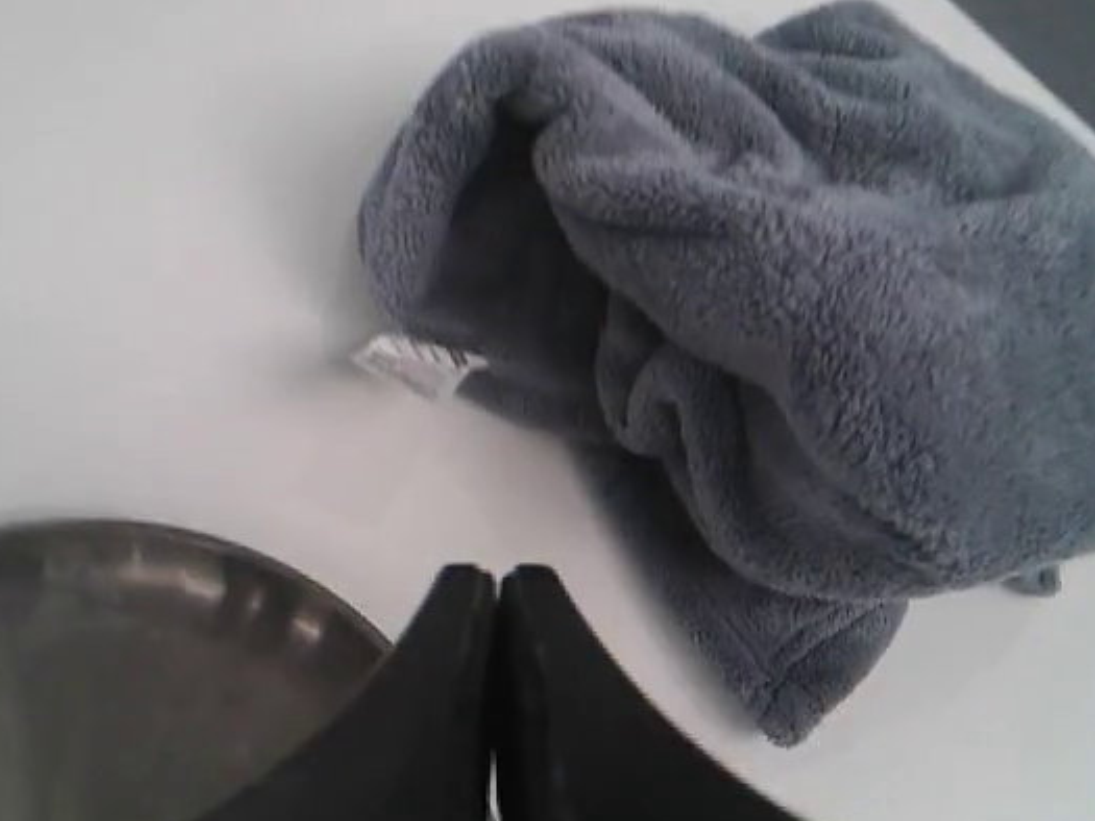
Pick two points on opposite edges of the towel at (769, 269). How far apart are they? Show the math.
Physical span: about 24.1 cm
Opposite edges: (543, 21), (1054, 582)
Apparent span = sqrt((1054 - 543)^2 + (582 - 21)^2) = 759 px
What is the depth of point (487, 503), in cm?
34.2
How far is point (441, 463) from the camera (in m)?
0.347
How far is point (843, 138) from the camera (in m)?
0.305
